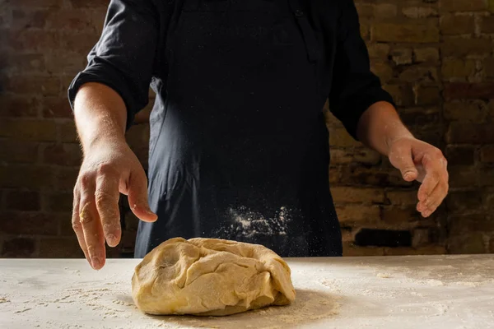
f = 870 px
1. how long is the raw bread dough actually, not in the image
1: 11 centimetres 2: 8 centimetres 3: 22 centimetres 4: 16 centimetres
3: 22 centimetres
